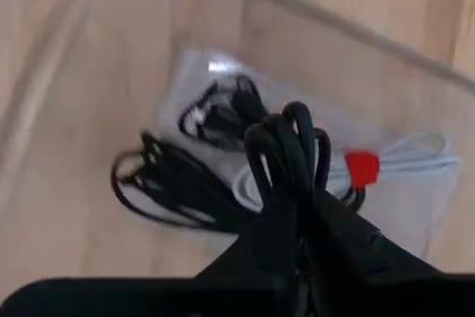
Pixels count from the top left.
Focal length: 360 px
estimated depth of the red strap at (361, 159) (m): 0.201
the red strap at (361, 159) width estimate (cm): 1.7
